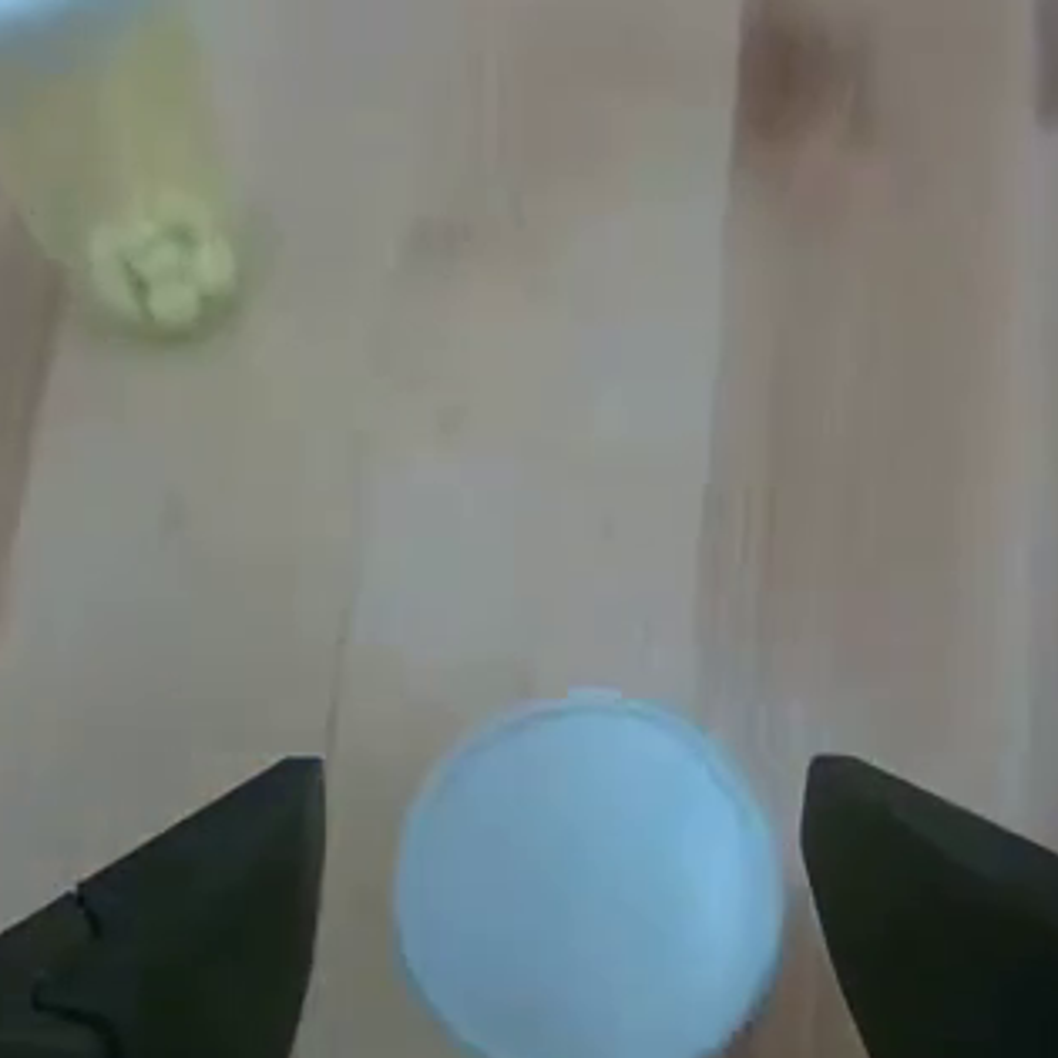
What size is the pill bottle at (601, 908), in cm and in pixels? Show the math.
True size ≈ 2.7 cm
Endpoints: (468, 742), (716, 1052)
Size in the image = sqrt((716 - 468)^2 + (1052 - 742)^2) = 397 px
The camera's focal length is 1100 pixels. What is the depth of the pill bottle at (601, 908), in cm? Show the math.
Distance = focal length * true size / size in the image = 1100 * 2.7 / 397 = 7.5 cm
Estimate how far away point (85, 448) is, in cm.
14.5
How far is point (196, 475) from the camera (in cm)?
14.5
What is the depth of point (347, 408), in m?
0.148
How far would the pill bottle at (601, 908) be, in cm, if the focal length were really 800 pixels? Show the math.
Distance = focal length * true size / size in the image = 800 * 2.7 / 397 = 5.4 cm
